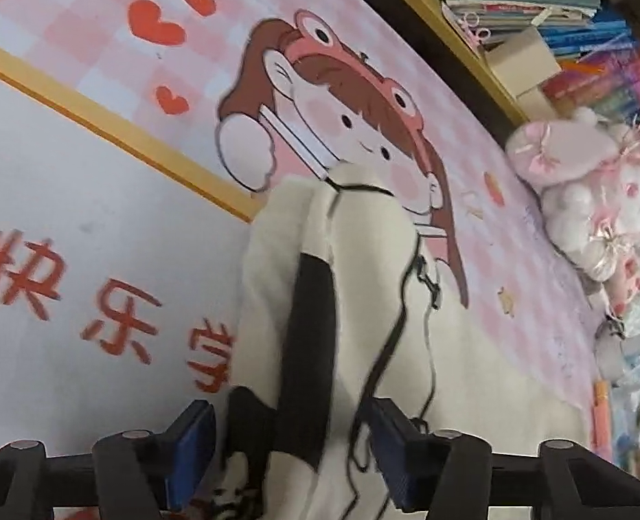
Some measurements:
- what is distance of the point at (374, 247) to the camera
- About 17.7cm.
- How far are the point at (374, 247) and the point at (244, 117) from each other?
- Around 10.7cm.
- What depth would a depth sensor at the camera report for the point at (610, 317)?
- Its depth is about 62.9cm.
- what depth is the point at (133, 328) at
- Its depth is about 15.6cm.
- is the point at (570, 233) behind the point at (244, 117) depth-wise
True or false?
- True
